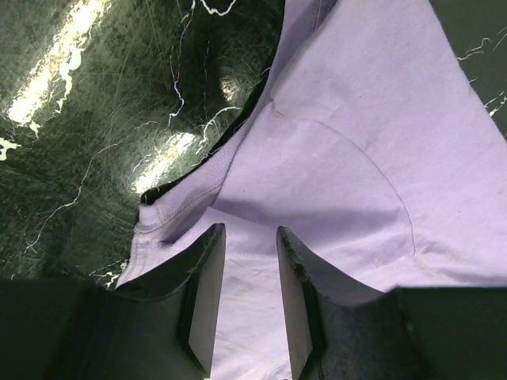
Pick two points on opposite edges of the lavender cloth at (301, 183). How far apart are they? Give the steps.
Actual span ≈ 27.9 cm
Endpoints: (131, 257), (482, 105)
Span in the image = √((482 - 131)² + (257 - 105)²) = 382 px
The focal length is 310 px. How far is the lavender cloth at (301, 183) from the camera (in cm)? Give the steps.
Depth = focal length × actual span / span in the image = 310 × 27.9 / 382 = 22.6 cm
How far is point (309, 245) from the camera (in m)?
0.25
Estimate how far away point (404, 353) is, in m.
0.03
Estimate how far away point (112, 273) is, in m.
0.24
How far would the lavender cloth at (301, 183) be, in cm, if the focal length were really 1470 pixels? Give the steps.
Depth = focal length × actual span / span in the image = 1470 × 27.9 / 382 = 107.4 cm
